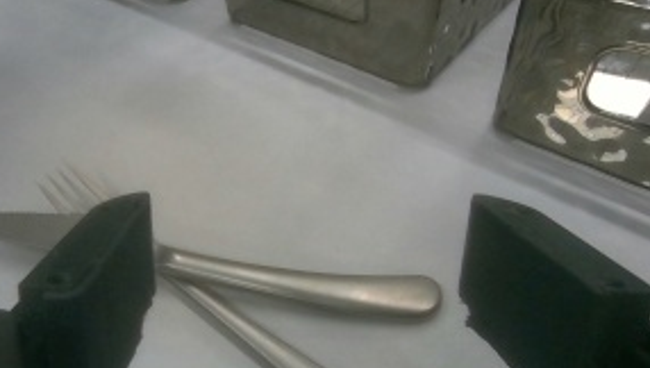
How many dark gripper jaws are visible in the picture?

Two

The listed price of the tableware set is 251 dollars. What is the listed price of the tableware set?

The listed price of the tableware set is 251 dollars.

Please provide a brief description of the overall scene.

A metal fork and a knife lie crossed on a white surface, between the dark jaws of a gripper. Shiny, greyish containers with a glass-like or metallic appearance stand along the top of the view.

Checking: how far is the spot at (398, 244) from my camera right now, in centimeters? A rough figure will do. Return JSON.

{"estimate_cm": 21}

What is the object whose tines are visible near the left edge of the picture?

A metal fork

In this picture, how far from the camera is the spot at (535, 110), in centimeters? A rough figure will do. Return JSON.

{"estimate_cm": 23}

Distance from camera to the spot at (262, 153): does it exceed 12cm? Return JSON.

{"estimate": true}

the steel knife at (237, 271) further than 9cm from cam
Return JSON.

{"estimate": true}

